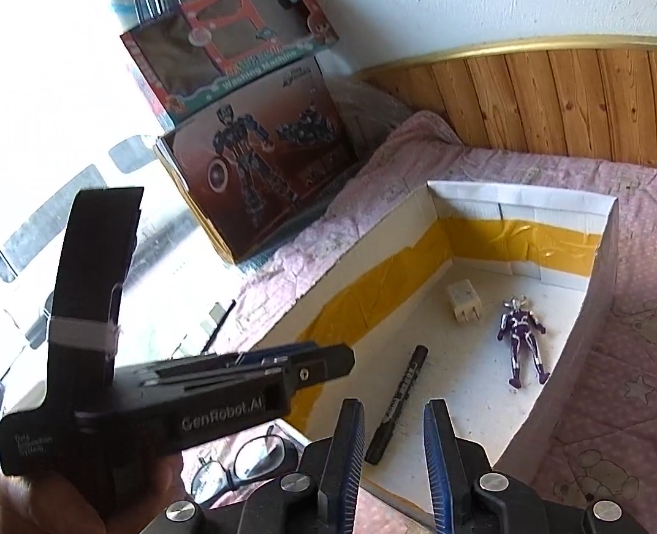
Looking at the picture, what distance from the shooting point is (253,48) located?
779mm

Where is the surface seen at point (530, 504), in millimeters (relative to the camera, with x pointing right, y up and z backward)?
(41, -49, -58)

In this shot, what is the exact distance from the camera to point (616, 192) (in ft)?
1.453

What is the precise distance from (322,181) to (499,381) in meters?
0.739

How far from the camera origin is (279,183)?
0.877 metres

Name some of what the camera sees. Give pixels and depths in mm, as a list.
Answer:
- white charger (462, 301): 388 mm
- white cardboard box (520, 197): 338 mm
- black marker (398, 406): 328 mm

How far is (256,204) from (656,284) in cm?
76.7

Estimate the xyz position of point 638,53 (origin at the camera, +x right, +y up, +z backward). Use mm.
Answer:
(446, 358, -362)

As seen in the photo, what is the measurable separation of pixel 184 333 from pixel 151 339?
131 mm

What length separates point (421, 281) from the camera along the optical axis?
0.447 m

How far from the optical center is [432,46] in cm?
68.7

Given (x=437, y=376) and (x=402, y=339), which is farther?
(x=402, y=339)

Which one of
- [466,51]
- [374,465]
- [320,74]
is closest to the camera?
[374,465]

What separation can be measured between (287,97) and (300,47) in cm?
14.2

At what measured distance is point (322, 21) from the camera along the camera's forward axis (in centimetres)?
84.2

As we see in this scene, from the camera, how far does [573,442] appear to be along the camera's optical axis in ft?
0.749

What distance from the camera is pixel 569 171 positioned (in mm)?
542

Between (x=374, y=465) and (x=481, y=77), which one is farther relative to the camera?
(x=481, y=77)
